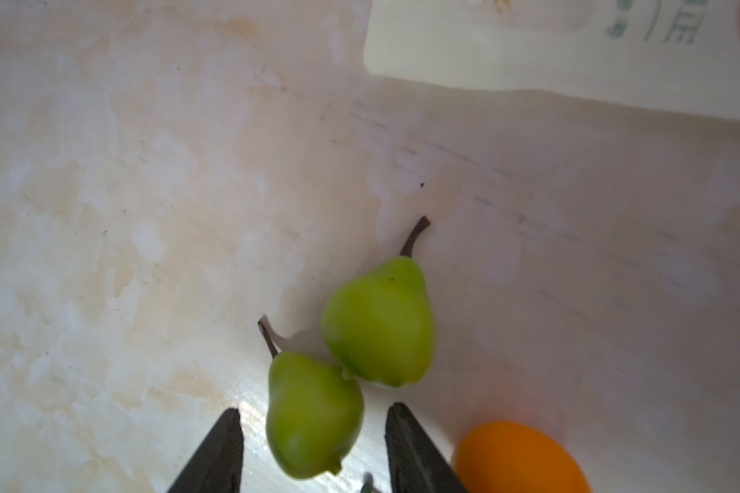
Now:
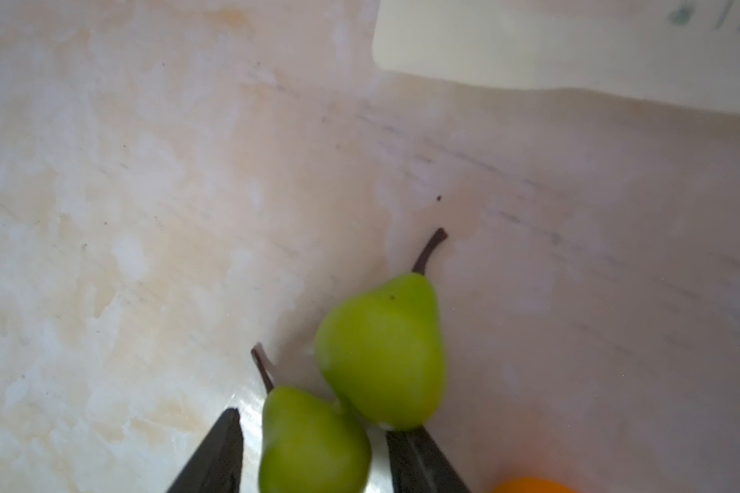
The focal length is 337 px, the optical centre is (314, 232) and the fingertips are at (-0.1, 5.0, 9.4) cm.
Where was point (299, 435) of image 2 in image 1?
[302, 388]
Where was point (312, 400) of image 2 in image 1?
[313, 361]
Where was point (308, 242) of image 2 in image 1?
[308, 225]
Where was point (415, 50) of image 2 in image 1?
[401, 57]
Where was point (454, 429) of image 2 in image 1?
[437, 383]
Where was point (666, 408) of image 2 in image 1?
[613, 361]
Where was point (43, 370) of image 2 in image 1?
[66, 346]
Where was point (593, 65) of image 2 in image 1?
[549, 70]
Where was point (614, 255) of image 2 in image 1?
[569, 232]
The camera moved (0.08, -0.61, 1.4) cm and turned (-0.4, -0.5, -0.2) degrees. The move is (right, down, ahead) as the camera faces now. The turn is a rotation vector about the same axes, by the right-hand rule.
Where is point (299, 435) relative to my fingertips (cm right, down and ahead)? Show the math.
Match in image 1: (302, 388)
Lens distortion: small
Corrected for the turn = (302, 388) rotated by (0.4, 0.5, 0.2) degrees = (304, 385)
Shift in y = 385 − 435 = -50 px
Pixels from centre = 385 − 232 = 153 px
Depth = (focal length × move down − pixels from centre × move ahead) ÷ shift = (337 × (-0.61) − 153 × 1.4) ÷ (-50) = (-205.57 − 214.2) ÷ (-50) = -419.77 ÷ (-50) = 8.4 cm
Right of the camera ≈ -0.4 cm
Down from the camera ≈ 4.8 cm
Offset = (right, down, depth) − fingertips = (-0.4, 4.8, 8.4) − (-0.1, 5.0, 9.4) = (-0.3, -0.2, -1.0) cm
Is that point where the fingertips would close? yes
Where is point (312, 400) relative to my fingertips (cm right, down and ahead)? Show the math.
Match in image 1: (313, 361)
Lens distortion: small
Corrected for the turn = (313, 361) rotated by (0.4, 0.5, 0.2) degrees = (315, 358)
Shift in y = 358 − 400 = -42 px
Pixels from centre = 358 − 232 = 126 px
Depth = (focal length × move down − pixels from centre × move ahead) ÷ shift = (337 × (-0.61) − 126 × 1.4) ÷ (-42) = (-205.57 − 176.4) ÷ (-42) = -381.97 ÷ (-42) = 9.1 cm
Right of the camera ≈ -0.1 cm
Down from the camera ≈ 4.3 cm
Offset = (right, down, depth) − fingertips = (-0.1, 4.3, 9.1) − (-0.1, 5.0, 9.4) = (0.0, -0.7, -0.3) cm
Is that point where the fingertips would close? yes
